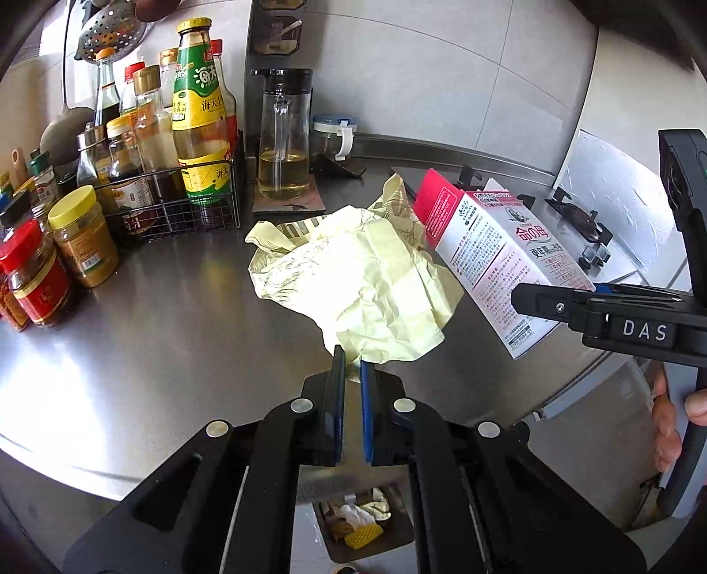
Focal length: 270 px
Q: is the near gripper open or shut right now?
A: The gripper's jaws are nearly closed, with only a narrow gap between the tips.
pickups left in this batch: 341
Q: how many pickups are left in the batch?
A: There are 341 pickups left in the batch.
Q: What's the distance to the point at column 206, row 205 from the camera position? Round it.
A: 0.29 m or so.
Q: Tell me which of the crumpled yellow wrapper near column 367, row 283 and the point at column 503, row 280 is more distant from the lens.
A: I think the point at column 503, row 280.
Q: Give me the range from the camera to the point at column 172, row 214. Round it.
A: 0.28 m or so.
Q: Find the depth of the steel bench near column 155, row 353. Round it.
A: I'd estimate 0.19 m.
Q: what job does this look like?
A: Clearing crumpled paper off the counter
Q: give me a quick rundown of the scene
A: It's a kitchen with a metal countertop, with sauce bottles and jars grouped on the left and a clear pitcher near the back wall. A crumpled pale yellow sheet and a red and white carton sit in the middle and right, near a stove. Two black grippers are in view, the one on the right held by a hand, and there's an open bin below the counter.
